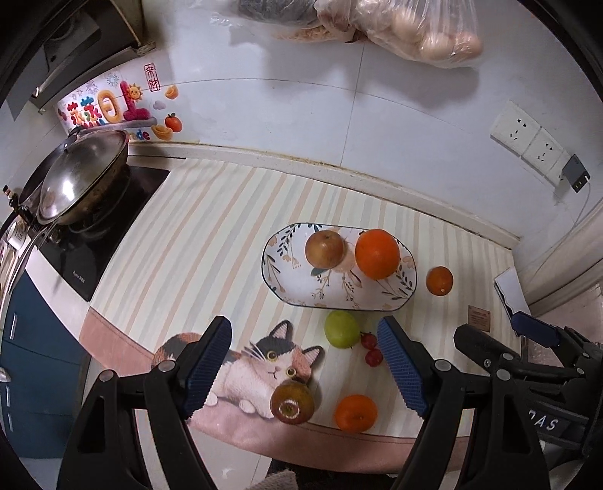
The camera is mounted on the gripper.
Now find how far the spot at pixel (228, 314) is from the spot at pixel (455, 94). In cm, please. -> approx. 54.2 centimetres
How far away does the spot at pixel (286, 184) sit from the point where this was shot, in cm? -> approx. 51.3 centimetres
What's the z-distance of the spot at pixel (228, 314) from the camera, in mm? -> approx. 367 millimetres
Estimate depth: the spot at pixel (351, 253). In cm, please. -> approx. 42.4 centimetres
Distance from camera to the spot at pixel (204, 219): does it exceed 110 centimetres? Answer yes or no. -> no
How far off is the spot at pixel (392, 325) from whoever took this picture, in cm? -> approx. 10.8 centimetres
